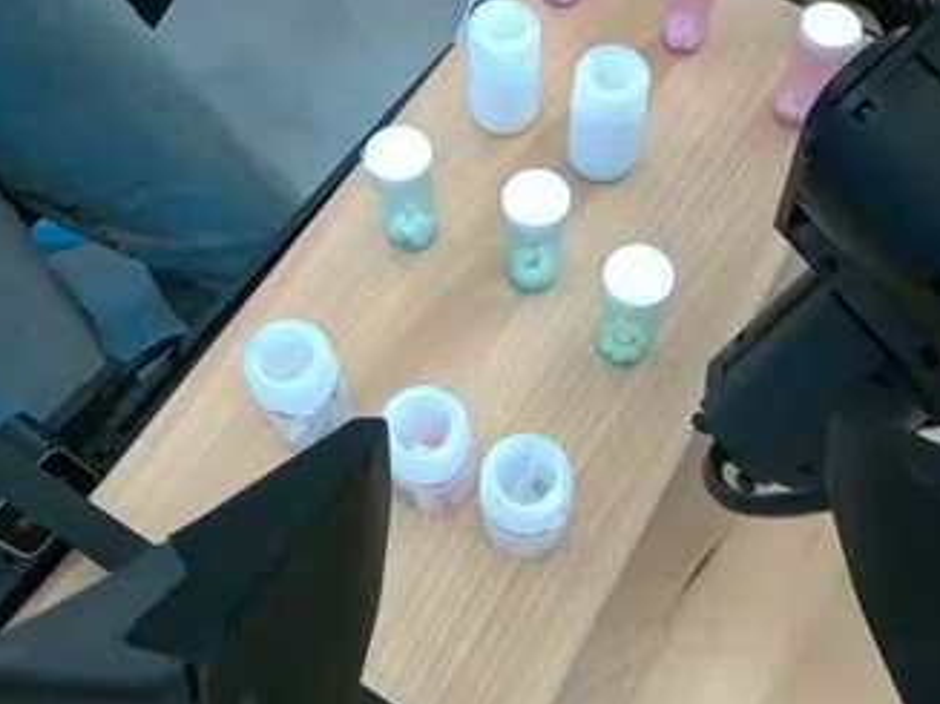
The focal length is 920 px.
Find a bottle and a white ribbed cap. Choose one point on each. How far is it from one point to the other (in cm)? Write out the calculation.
Bottle: pixel (820, 18), depth ~ 41.4 cm
White ribbed cap: pixel (291, 363), depth ~ 34.5 cm
Difference across the image ~ 26.6 cm
Depth difference = 41.4 - 34.5 = 6.9 cm
Straight-line distance = sqrt(difference across the image**2 + depth difference**2) = sqrt(26.6**2 + 6.9**2) = 27.5 cm
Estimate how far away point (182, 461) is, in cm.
38.1
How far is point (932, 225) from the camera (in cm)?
18.0
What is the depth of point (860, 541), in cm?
10.7
